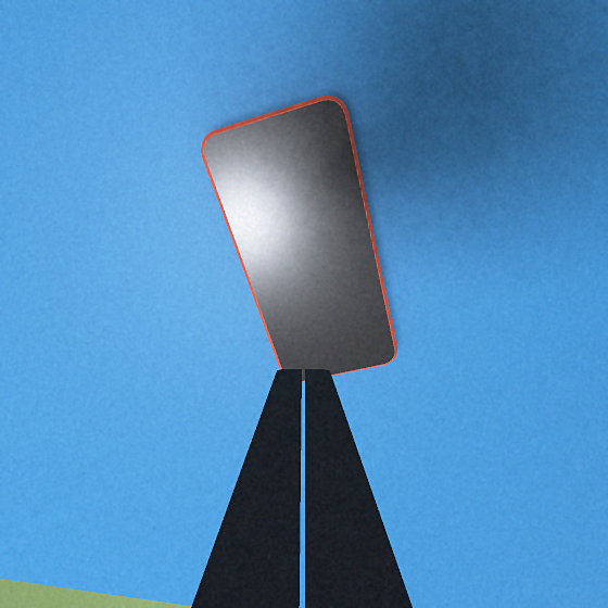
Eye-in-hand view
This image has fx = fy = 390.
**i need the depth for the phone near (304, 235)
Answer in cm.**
About 20 cm.

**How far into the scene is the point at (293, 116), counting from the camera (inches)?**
Depth: 7 in.

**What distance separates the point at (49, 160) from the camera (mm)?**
198 mm or so.

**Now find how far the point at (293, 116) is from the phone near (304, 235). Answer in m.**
They're about 0.06 m apart.

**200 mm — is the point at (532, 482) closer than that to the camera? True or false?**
false

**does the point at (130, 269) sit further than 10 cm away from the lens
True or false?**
true

